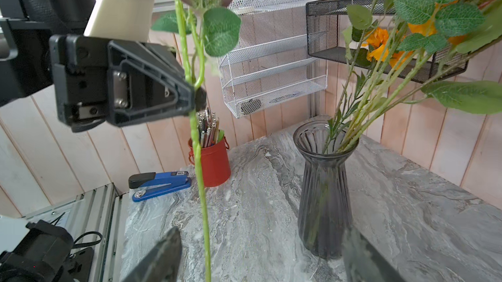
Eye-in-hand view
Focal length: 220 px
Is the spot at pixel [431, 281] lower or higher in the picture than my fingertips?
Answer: lower
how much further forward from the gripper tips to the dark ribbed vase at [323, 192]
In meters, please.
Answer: approximately 0.199 m
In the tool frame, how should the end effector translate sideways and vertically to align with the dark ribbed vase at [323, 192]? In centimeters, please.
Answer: right by 9.3 cm and down by 17.3 cm
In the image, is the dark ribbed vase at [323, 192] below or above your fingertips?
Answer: above
